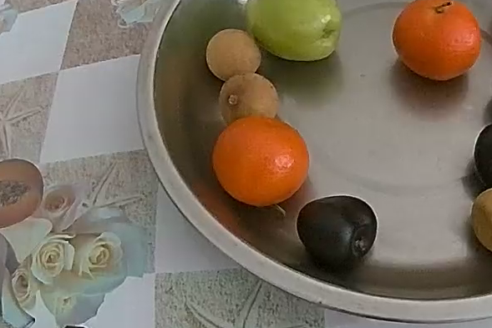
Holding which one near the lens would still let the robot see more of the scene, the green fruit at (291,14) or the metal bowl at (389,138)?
the green fruit
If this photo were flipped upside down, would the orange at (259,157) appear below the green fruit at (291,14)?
no
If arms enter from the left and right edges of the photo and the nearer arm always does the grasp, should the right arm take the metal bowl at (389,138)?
yes
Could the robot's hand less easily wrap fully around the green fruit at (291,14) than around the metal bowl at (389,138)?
no
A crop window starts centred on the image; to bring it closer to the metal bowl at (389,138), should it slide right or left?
right
